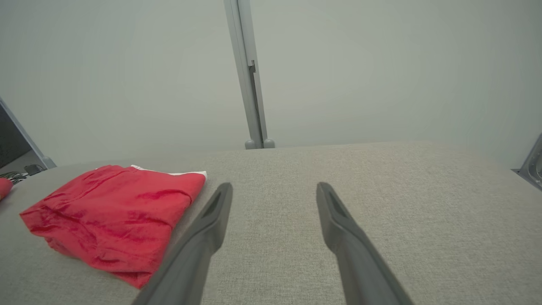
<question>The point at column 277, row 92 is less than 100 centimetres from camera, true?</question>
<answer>yes</answer>
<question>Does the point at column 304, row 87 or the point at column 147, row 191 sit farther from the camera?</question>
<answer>the point at column 304, row 87</answer>
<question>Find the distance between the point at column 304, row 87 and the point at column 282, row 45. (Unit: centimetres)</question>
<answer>~14 centimetres</answer>
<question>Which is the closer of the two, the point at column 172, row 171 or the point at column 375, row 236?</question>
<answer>the point at column 375, row 236</answer>
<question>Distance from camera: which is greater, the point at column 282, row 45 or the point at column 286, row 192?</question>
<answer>the point at column 282, row 45</answer>
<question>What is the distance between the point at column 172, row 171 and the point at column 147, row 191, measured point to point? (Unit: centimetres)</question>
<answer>~14 centimetres</answer>
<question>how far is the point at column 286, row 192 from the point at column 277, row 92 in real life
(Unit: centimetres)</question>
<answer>~47 centimetres</answer>
